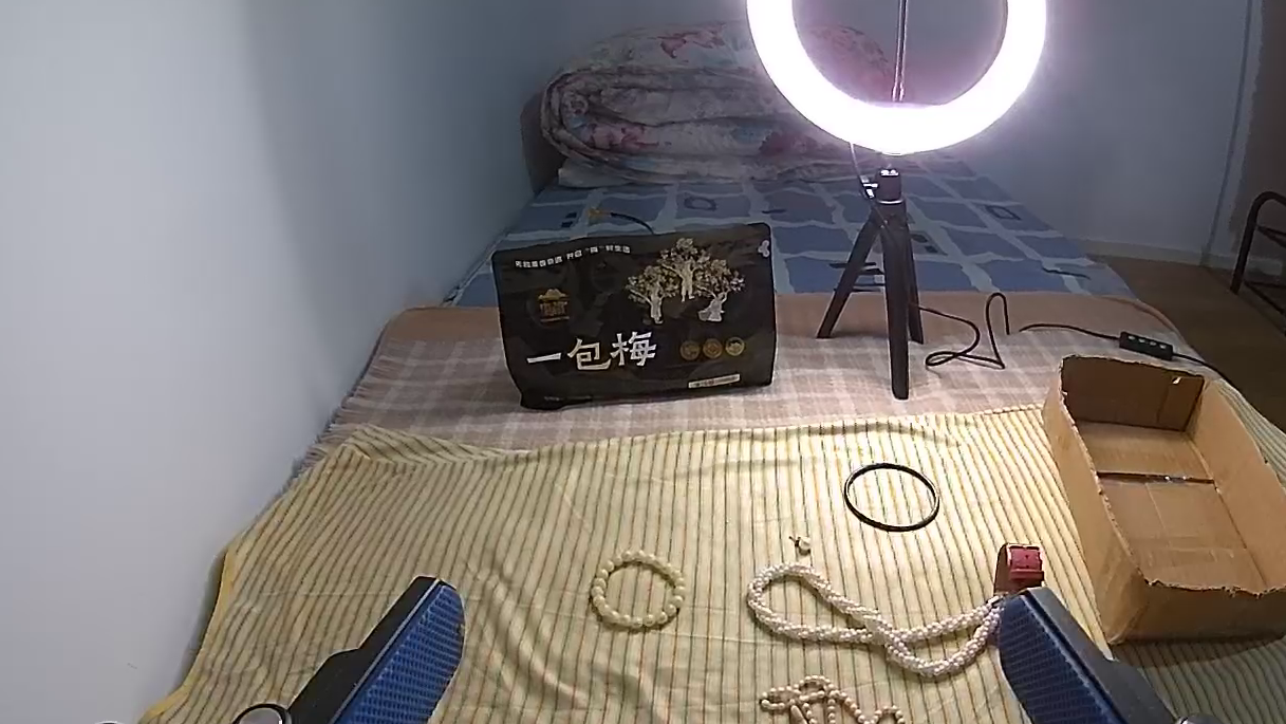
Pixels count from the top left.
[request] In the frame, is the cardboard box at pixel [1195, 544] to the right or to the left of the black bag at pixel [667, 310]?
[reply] Right.
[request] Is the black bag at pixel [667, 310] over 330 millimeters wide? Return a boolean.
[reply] False
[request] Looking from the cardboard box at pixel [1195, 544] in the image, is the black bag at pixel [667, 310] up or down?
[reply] Up.
